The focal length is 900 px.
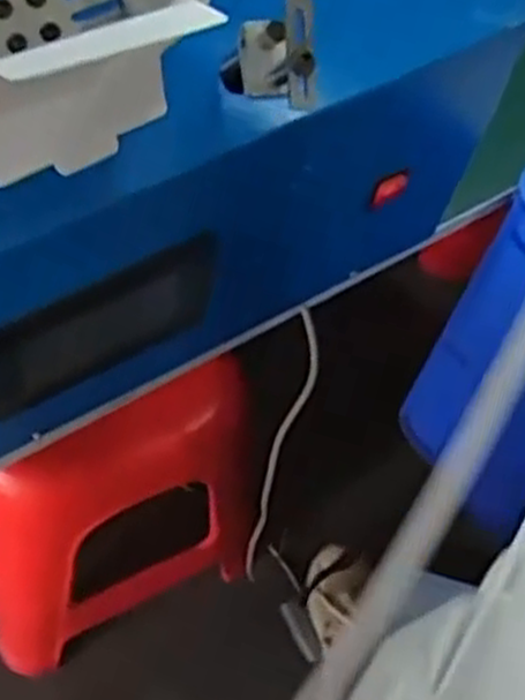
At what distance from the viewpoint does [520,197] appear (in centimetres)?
71.1

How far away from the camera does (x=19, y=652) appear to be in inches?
44.81

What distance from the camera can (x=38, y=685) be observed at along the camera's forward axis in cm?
120.5

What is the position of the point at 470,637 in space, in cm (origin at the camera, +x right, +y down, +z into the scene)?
(7.6, 10.7, 35.6)

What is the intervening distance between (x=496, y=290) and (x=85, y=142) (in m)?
0.529

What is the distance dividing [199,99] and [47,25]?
0.090 m

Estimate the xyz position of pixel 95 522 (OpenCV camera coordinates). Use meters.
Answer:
(-0.174, 0.176, 0.918)

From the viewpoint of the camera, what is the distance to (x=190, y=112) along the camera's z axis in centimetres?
41.9

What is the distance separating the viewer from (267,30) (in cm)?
38.4

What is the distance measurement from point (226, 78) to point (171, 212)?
7.1cm

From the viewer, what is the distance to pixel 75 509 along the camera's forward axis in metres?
0.901

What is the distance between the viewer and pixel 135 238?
44.9cm

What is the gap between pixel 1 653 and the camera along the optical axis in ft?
3.824

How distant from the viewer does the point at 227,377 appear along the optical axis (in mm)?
918

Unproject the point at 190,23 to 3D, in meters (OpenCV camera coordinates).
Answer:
(-0.024, -0.109, 0.293)

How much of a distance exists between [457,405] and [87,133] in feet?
2.101
